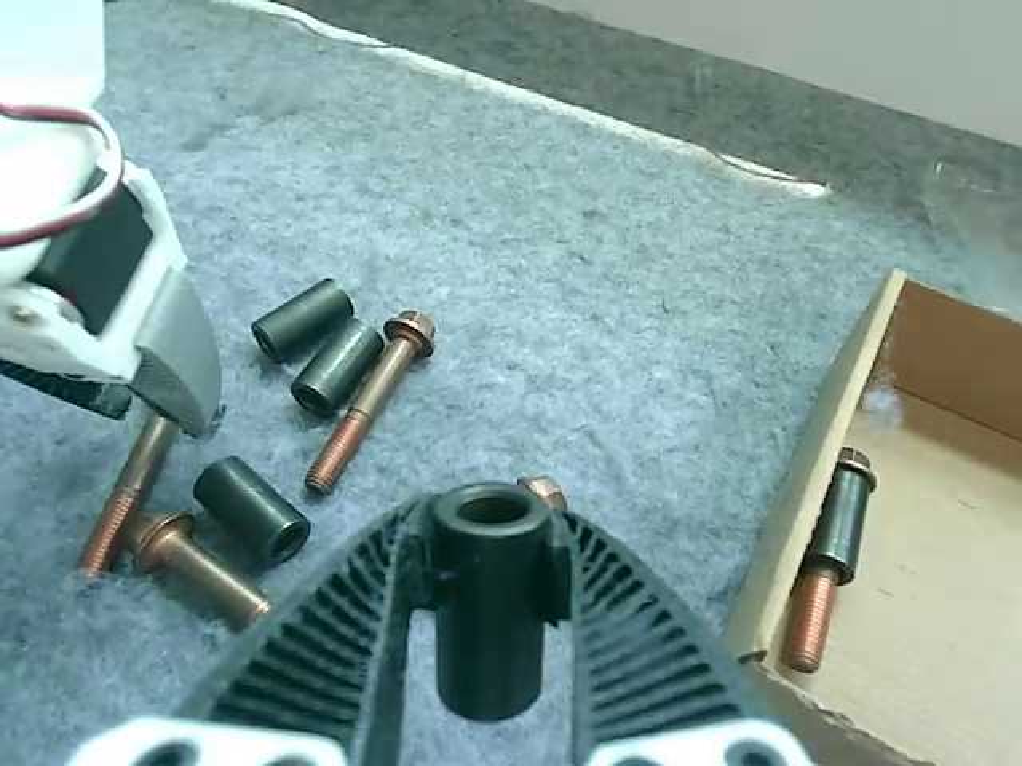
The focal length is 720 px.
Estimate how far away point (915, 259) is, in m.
0.332
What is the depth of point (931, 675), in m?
0.213
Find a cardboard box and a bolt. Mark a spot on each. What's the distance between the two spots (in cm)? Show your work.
Cardboard box: pixel (917, 685), depth ≈ 21.1 cm
Bolt: pixel (409, 331), depth ≈ 26.3 cm
Difference across the image ≈ 19.0 cm
Depth difference = 26.3 - 21.1 = 5.2 cm
Distance = sqrt(difference across the image^2 + depth difference^2) = sqrt(19.0^2 + 5.2^2) = 19.7 cm
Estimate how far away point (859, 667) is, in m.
0.213
